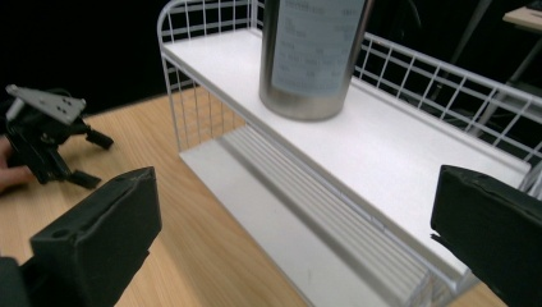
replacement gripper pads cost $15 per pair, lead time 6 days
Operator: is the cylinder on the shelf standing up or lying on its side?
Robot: standing upright
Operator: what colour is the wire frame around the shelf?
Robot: white
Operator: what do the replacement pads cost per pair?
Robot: $15
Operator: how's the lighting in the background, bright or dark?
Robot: mostly dark
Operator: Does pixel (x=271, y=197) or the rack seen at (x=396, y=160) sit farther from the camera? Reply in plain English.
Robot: Pixel (x=271, y=197) is farther.
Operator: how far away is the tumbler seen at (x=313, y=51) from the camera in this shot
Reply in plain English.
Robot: Looks like 8.4 inches.
